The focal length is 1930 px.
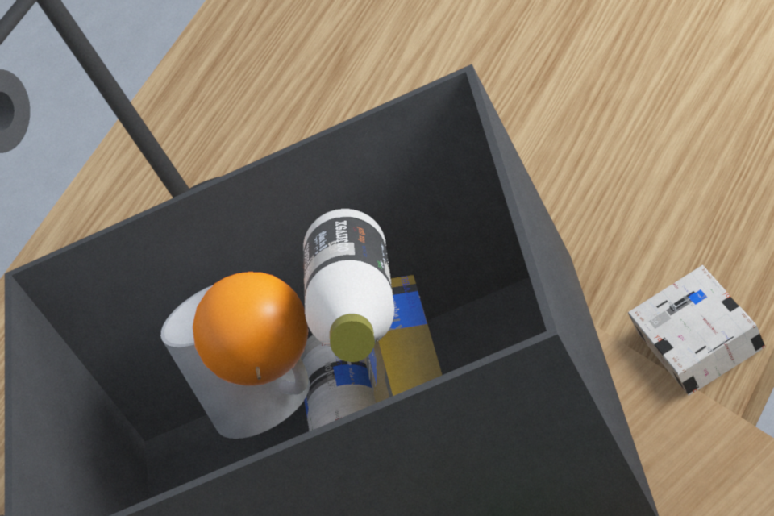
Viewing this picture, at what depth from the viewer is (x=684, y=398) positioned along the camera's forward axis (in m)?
1.436

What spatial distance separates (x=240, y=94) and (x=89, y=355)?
452 mm

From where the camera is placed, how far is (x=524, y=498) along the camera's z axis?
4.324 feet

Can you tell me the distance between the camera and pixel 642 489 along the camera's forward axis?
133.1cm

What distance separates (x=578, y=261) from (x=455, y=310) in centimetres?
10.9

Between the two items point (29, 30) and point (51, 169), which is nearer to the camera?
point (51, 169)

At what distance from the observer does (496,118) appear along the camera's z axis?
144.9 centimetres

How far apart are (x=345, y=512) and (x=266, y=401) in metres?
0.200

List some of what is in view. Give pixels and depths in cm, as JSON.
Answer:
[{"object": "bottle", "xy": [347, 283], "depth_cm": 131.6}]

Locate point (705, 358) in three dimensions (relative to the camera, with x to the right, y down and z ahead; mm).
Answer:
(234, 74, 1419)

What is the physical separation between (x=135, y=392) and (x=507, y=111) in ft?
1.397

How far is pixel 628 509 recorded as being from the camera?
134.1cm

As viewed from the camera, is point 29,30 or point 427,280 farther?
point 29,30

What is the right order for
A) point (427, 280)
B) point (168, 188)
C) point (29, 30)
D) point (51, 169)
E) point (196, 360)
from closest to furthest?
point (196, 360)
point (427, 280)
point (168, 188)
point (51, 169)
point (29, 30)

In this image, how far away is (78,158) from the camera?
11.793ft

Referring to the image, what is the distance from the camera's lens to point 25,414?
4.638 feet

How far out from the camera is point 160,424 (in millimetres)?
1633

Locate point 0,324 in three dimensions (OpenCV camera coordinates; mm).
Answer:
(-369, 64, 1846)
